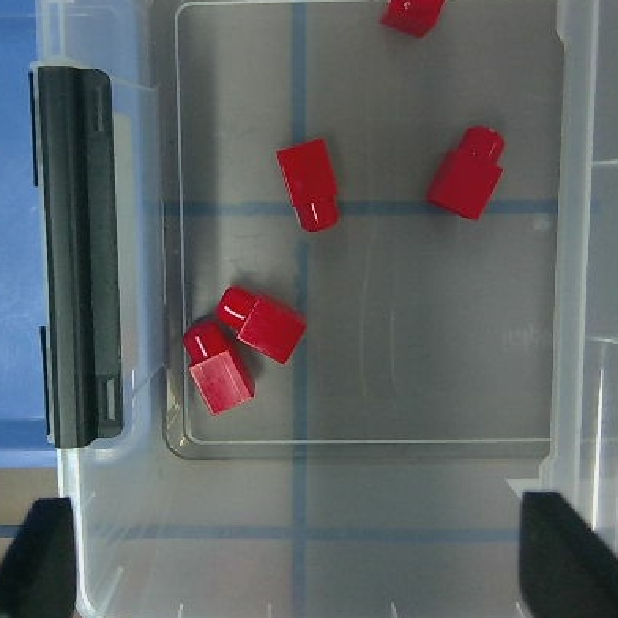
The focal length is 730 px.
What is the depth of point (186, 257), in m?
0.51
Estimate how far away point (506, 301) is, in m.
0.51
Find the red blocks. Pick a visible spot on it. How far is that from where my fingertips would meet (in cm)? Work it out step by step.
Where the fingertips would meet: at (292, 509), depth ~ 16.0 cm
Red blocks: at (308, 185), depth ~ 46.7 cm
Ahead = object depth - fingertip depth = 46.7 - 16.0 = 30.7 cm
Right of the fingertips ~ 3.4 cm
Down from the fingertips ~ -9.7 cm
Straight-line distance = sqrt(ahead**2 + right**2 + down**2) = sqrt(30.7**2 + 3.4**2 + (-9.7)**2) = 32.4 cm
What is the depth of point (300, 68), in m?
0.49
